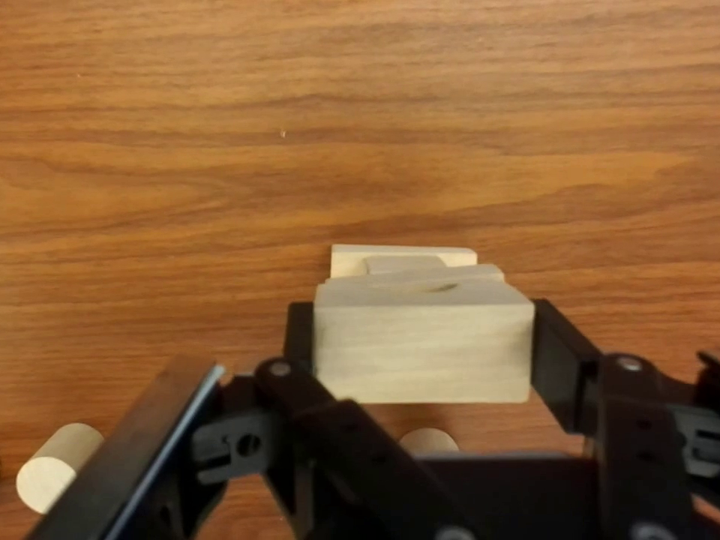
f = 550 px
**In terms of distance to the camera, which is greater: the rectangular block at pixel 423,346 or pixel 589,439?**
The rectangular block at pixel 423,346

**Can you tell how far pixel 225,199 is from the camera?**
Around 24.1 cm

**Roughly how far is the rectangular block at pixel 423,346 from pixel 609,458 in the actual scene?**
Around 6.9 cm

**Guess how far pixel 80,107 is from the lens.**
Around 23.2 cm

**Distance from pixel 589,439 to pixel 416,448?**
Around 12.6 cm

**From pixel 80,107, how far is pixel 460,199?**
Around 16.9 cm

